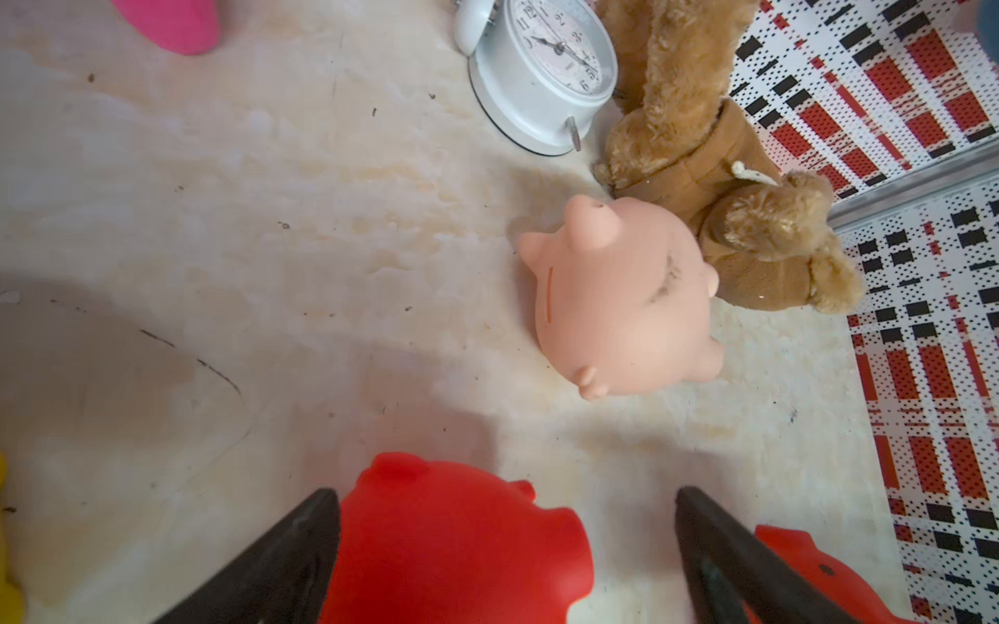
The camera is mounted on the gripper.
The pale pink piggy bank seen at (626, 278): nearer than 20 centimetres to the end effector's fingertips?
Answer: yep
